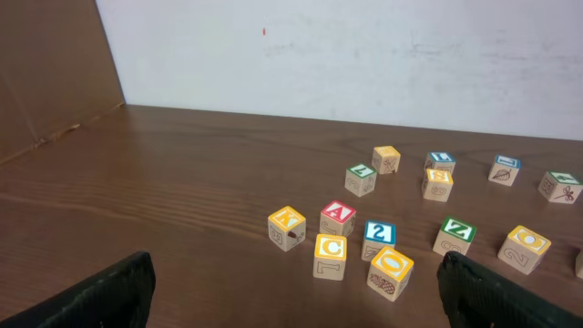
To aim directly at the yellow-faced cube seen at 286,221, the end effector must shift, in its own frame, down.
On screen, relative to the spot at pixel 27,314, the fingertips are higher.
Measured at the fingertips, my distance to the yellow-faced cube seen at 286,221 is 21.6cm.
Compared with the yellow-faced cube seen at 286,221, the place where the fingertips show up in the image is lower.
